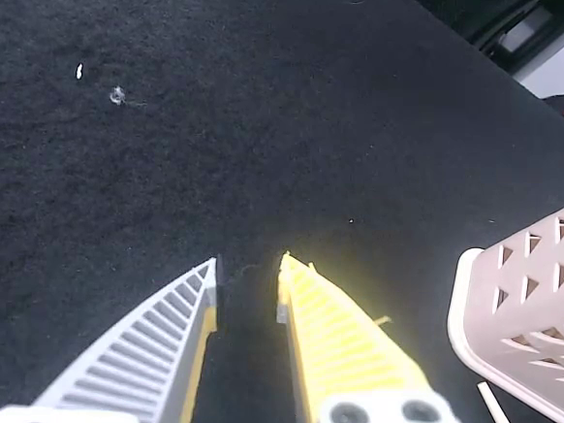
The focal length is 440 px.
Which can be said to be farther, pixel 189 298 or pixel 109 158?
pixel 109 158

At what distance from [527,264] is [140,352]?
180mm

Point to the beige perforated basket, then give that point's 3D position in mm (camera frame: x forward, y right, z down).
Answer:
(535, 302), at (189, 106, 38)

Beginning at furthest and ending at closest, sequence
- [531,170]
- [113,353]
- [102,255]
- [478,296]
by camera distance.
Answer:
[531,170] → [478,296] → [102,255] → [113,353]

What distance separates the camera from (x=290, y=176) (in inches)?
8.90

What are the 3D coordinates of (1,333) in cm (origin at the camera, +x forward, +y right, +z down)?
(14.6, -9.4, 4.1)

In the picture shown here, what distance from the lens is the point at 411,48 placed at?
12.65 inches

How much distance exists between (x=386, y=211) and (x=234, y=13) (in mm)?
147

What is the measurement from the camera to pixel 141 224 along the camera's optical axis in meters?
0.183

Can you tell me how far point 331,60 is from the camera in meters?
0.279

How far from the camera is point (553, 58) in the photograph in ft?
4.587

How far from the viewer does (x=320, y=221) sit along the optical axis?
221mm

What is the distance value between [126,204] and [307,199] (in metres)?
0.088

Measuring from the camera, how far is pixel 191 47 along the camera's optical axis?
0.773 feet

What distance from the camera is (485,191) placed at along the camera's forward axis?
28.5 cm

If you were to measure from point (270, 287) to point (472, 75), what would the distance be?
9.80 inches

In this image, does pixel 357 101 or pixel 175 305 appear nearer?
pixel 175 305

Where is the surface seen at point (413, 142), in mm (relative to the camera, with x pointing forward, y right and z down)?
(277, 81, -43)
